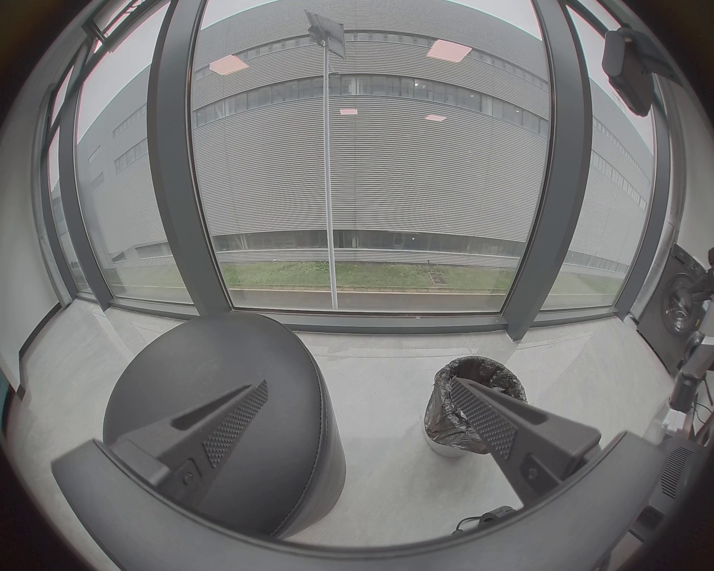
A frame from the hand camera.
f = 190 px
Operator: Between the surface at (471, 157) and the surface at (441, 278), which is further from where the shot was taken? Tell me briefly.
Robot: Farther: the surface at (441, 278)
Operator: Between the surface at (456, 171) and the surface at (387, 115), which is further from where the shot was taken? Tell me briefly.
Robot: Farther: the surface at (456, 171)
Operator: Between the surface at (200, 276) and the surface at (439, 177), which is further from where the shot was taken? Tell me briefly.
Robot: Farther: the surface at (200, 276)
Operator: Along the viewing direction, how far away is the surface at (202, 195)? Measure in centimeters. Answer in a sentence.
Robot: It's 61.8 cm away.
